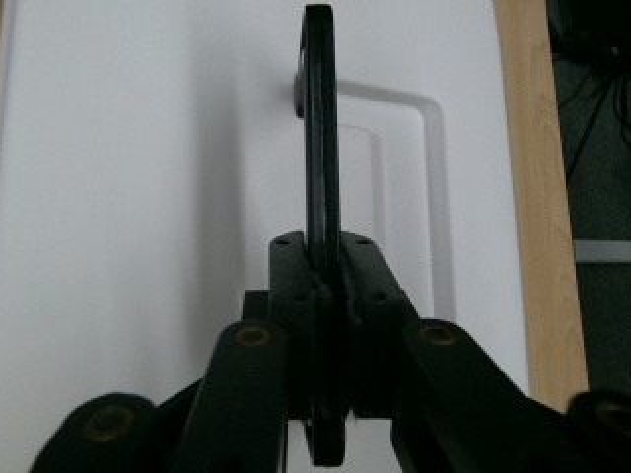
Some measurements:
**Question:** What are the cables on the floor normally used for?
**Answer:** Cables are normally used to carry electrical power or data between devices.

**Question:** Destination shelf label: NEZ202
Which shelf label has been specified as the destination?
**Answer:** The specified destination shelf label is NEZ202.

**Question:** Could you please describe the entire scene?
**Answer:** A black gripper extends from the bottom of the view and holds a slim, dark object between its fingers. Beneath it is a white surface with shallow recessed outlines, bordered on the right by a light wooden edge. Beyond that edge, a dark floor is visible.

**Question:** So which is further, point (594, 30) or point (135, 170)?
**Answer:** point (594, 30)

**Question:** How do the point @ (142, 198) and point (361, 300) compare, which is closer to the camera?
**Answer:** point (361, 300)

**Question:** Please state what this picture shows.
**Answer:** The picture shows a black gripper holding a thin, dark object upright above a smooth white surface.

